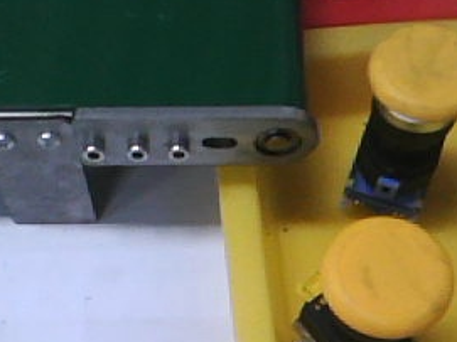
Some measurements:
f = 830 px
Looking at the yellow mushroom-capped button at pixel <388, 273>, how wide is it in metres? Number only.
0.037

what depth is the yellow mushroom-capped button at pixel <388, 273> at
(in metres) Number only.
0.237

